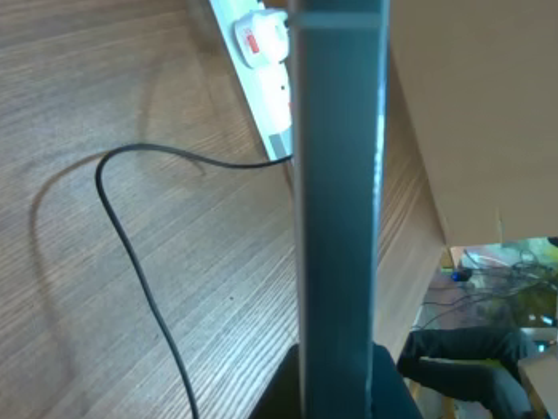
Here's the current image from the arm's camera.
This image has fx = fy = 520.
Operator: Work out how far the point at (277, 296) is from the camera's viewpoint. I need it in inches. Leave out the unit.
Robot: 21.5
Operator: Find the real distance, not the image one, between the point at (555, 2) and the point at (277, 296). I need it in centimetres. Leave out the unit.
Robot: 57.1
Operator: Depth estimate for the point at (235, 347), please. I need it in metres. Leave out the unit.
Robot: 0.489
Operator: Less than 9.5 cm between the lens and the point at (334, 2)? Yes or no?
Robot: yes
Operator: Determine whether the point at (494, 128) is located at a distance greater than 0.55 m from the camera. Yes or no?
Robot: yes
